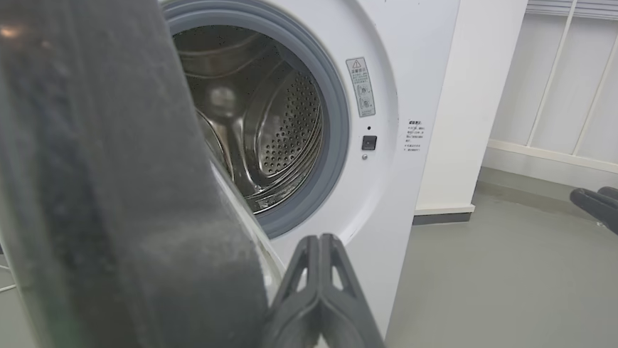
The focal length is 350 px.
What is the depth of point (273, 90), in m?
0.843
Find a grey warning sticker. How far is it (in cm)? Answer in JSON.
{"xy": [359, 72], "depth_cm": 48.1}
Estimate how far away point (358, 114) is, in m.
0.510
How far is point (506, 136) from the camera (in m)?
1.872
